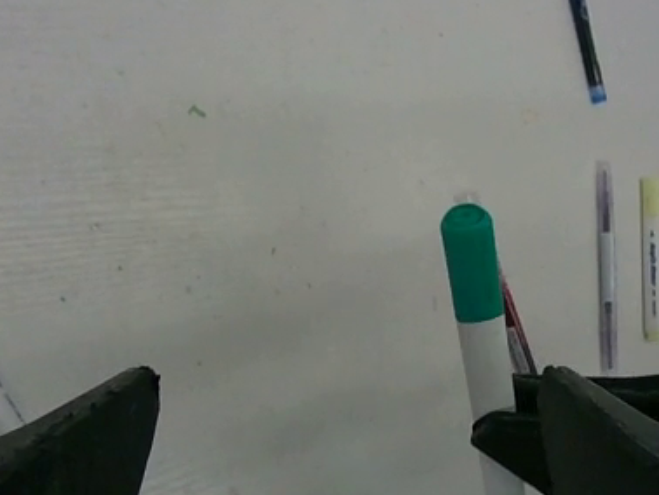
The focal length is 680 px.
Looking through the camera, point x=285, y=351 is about 31 cm away.
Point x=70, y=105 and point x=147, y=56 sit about 4 cm from each other.
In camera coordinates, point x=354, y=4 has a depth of 36 cm.
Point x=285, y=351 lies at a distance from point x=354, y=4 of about 18 cm.
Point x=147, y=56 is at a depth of 29 cm.
